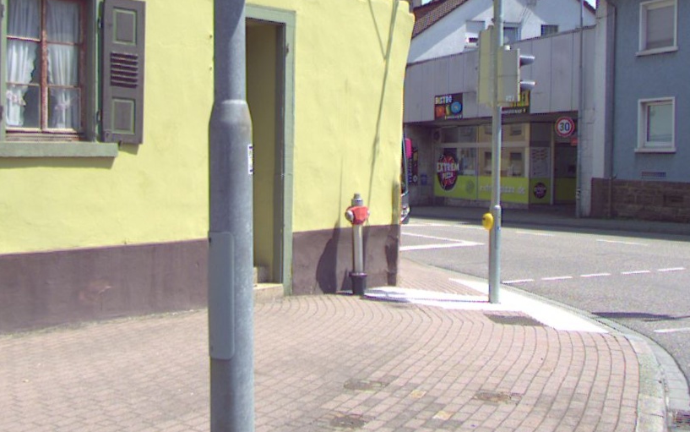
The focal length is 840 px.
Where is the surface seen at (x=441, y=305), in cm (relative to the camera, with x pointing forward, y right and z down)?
(984, 107, 97)

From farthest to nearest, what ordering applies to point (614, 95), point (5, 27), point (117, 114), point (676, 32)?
point (614, 95)
point (676, 32)
point (117, 114)
point (5, 27)

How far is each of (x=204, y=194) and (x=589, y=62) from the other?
20.7 meters

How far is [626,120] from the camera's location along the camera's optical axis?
26.0 m

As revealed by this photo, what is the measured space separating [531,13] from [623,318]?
32.3 meters

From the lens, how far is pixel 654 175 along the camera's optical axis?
25.2m

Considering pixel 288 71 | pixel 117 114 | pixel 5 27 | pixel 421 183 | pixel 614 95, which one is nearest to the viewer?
pixel 5 27

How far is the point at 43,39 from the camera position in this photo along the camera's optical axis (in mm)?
7513

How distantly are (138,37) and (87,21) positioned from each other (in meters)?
0.51

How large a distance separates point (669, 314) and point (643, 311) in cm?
31

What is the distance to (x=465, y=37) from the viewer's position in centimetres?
3882

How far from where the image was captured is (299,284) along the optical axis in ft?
33.0

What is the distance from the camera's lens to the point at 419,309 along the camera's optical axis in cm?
934

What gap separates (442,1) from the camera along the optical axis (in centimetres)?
4222

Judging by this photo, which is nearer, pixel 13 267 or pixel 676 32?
pixel 13 267

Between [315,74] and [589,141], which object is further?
[589,141]

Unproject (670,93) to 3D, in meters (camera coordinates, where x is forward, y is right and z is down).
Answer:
(24.47, 8.93, -3.30)

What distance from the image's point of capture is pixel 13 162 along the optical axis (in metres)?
7.22

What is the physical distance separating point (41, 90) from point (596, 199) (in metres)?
22.1

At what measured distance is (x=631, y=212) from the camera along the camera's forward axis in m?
25.8

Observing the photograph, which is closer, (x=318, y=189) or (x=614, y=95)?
(x=318, y=189)

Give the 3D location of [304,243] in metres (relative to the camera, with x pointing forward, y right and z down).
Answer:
(10.09, -0.50, 0.32)

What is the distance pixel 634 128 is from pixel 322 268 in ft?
58.7
